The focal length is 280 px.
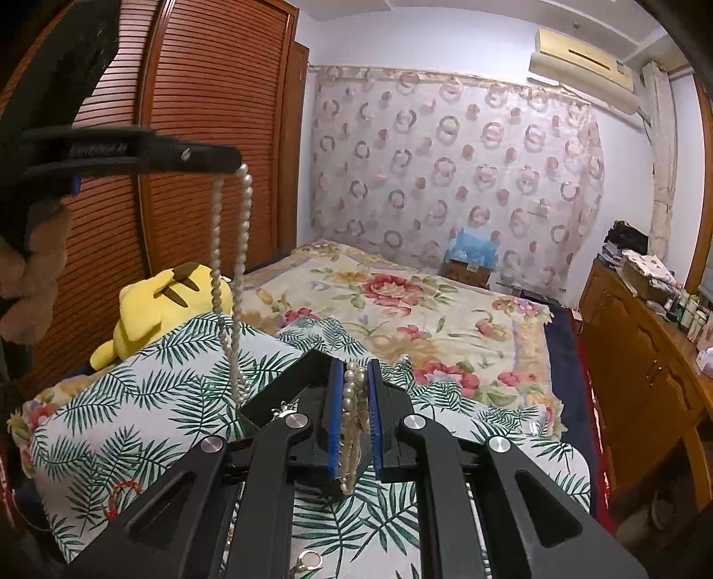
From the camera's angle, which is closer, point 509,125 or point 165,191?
point 165,191

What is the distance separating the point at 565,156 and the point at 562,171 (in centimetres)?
12.1

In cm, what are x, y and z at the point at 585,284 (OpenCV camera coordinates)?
(177.9, -12.5, 156.7)

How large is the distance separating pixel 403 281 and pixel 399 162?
109.2 cm

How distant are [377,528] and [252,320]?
0.785 meters

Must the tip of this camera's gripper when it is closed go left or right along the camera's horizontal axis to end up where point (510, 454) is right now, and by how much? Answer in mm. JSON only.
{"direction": "right", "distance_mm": 43}

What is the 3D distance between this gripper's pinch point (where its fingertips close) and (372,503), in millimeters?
183

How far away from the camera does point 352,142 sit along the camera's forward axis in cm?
190.6

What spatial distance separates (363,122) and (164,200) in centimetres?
165.1

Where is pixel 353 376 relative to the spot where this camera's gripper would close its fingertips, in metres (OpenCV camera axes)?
(-0.002, -0.003, -0.011)

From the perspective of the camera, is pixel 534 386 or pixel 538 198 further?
pixel 538 198

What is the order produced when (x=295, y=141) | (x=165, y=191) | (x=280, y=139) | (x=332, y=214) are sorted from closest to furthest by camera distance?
(x=165, y=191) < (x=280, y=139) < (x=295, y=141) < (x=332, y=214)

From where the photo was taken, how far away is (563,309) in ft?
3.731

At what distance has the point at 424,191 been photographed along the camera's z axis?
1.876 m

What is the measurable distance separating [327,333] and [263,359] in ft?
1.461

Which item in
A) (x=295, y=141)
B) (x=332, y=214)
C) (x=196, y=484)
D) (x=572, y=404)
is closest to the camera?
(x=196, y=484)

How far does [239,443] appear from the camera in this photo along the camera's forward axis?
7.1 centimetres

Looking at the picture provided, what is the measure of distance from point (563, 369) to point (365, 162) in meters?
1.895

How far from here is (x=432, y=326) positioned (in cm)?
100.4

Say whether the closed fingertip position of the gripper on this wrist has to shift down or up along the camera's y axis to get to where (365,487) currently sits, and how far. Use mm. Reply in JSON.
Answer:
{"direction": "down", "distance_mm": 151}

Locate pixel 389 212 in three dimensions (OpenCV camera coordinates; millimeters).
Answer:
(264, -686, 2049)

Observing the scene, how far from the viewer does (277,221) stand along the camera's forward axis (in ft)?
4.463

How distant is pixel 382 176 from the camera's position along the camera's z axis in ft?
6.387

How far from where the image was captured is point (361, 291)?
118.5cm

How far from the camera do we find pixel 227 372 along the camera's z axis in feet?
1.157

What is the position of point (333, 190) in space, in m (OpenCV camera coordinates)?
(-0.180, -0.910, 2.150)
